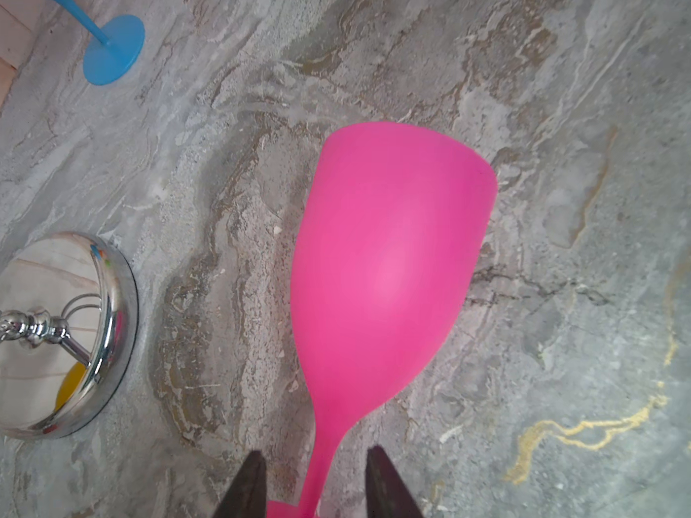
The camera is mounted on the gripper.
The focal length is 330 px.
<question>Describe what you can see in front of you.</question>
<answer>A bright pink plastic object with a wide, rounded body narrowing to a thin stem lies on a grey, marble-patterned surface with gold-coloured veins. To the left is a shiny metal object with a round base, and part of a blue object with a round foot shows at the top left. Two dark gripper fingertips are visible at the bottom edge.</answer>
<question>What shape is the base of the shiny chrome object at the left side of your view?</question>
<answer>Round, like a disc</answer>
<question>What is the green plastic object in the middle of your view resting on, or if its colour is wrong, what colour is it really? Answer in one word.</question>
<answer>Pink</answer>
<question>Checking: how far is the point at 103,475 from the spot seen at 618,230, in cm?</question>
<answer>33.1 cm</answer>
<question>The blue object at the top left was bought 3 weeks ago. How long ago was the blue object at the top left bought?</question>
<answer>3 weeks ago</answer>
